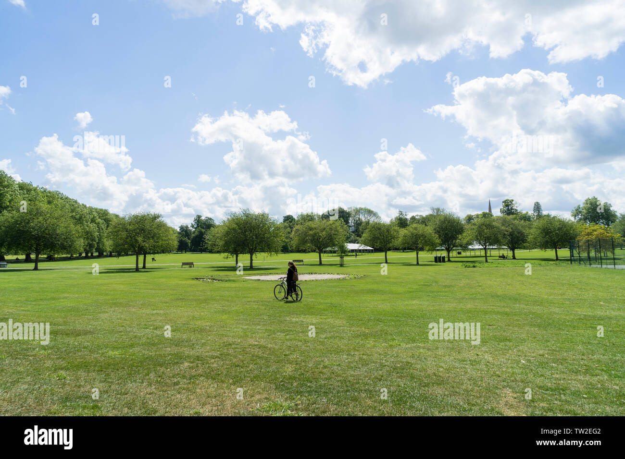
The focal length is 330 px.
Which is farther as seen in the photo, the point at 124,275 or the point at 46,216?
the point at 46,216

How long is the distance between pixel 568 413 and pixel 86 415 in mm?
8007

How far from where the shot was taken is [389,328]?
11688 millimetres

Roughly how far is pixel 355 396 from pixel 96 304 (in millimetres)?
15829

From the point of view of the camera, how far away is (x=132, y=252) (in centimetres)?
5672

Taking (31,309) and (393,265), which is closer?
(31,309)

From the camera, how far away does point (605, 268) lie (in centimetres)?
3497

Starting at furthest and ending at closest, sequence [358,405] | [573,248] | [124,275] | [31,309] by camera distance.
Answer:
[573,248] → [124,275] → [31,309] → [358,405]

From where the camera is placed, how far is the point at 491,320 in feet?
41.7

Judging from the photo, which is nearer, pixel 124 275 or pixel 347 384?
pixel 347 384

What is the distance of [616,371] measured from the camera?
736cm

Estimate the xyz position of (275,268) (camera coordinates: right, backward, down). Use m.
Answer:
(-5.53, -49.38, 5.89)

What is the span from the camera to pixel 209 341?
393 inches

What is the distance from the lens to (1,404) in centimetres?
582

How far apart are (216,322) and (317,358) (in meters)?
5.78

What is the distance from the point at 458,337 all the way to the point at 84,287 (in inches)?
992

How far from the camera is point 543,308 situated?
14969 millimetres

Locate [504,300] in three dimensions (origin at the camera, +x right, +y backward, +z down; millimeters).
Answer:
(10348, -17688, 3821)

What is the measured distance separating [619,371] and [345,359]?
20.0 ft

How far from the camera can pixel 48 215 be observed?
168 feet

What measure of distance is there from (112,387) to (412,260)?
69.4 meters

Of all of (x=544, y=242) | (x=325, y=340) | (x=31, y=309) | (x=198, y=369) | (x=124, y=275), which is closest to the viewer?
(x=198, y=369)

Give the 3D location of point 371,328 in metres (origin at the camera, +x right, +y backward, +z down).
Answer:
(2.10, -11.62, 3.52)
